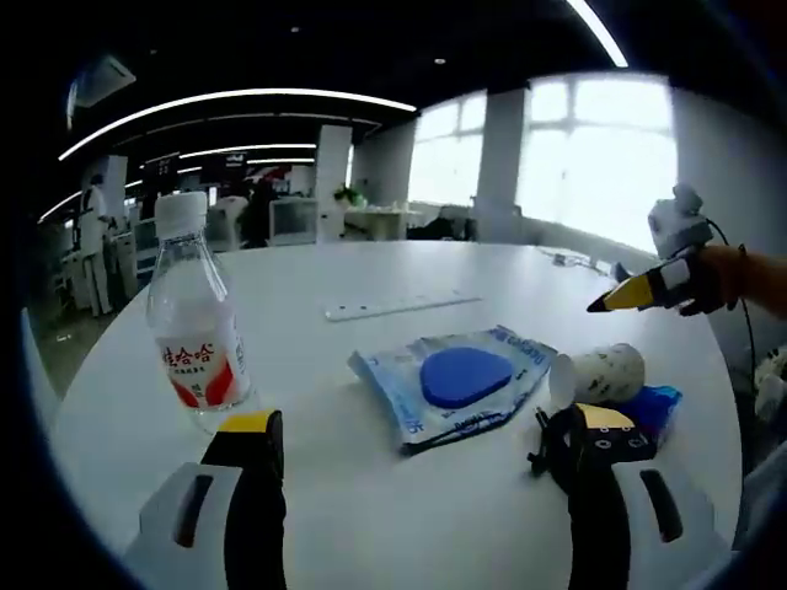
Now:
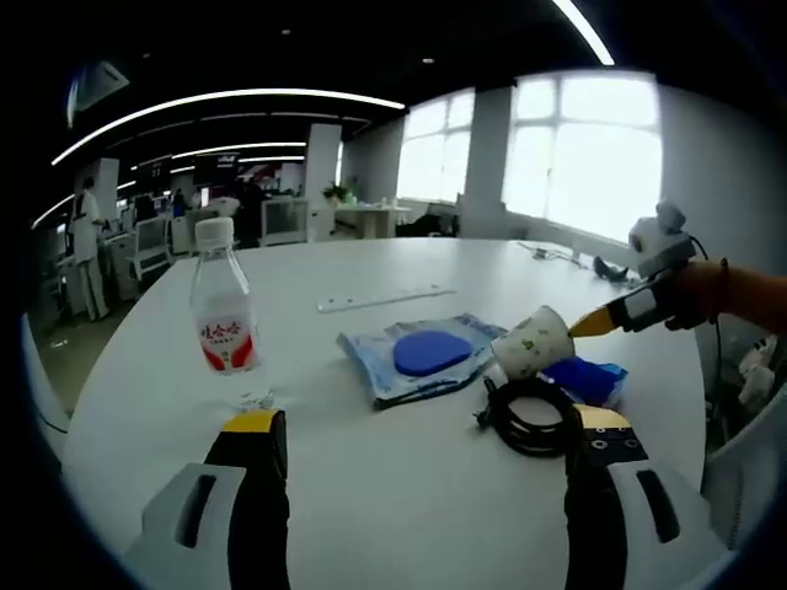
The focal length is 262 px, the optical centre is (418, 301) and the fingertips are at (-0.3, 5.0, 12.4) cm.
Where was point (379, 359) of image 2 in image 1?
[404, 386]
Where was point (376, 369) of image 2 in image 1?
[402, 399]
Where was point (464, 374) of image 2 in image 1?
[508, 404]
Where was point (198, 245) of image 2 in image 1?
[158, 230]
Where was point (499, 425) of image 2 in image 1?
[558, 470]
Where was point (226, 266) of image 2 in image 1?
[197, 262]
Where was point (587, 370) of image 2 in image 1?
[645, 396]
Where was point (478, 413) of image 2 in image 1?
[533, 456]
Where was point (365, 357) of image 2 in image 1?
[387, 383]
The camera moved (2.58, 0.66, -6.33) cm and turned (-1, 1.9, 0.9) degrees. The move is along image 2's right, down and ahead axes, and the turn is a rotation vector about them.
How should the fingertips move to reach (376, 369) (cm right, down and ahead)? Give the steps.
Same point in image 1: (402, 399)
Lens distortion: too large to triangulate
Depth by eye ≈ 27.7 cm
Right of the camera ≈ -4.5 cm
Down from the camera ≈ 7.4 cm
Offset = (right, down, depth) - fingertips = (-4.5, 7.4, 27.7) - (-0.3, 5.0, 12.4) = (-4.2, 2.4, 15.3) cm
If I closed now, would that point be between the fingertips? no
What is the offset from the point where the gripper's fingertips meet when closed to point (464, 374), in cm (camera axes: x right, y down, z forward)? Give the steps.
Same point in image 1: (508, 404)
Lens distortion: too large to triangulate
Depth by eye ≈ 29.2 cm
Right of the camera ≈ 5.3 cm
Down from the camera ≈ 8.5 cm
Offset = (right, down, depth) - fingertips = (5.3, 8.5, 29.2) - (-0.3, 5.0, 12.4) = (5.6, 3.5, 16.8) cm
If I closed now, would that point be between the fingertips? no
